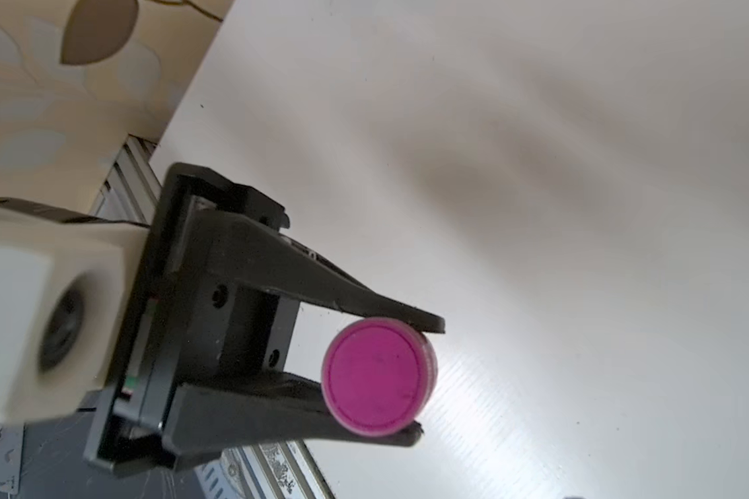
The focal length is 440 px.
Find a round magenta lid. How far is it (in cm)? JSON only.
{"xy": [381, 360], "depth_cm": 15.1}
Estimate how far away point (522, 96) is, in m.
0.315
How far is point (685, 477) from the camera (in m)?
0.247
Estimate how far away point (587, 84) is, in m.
0.293
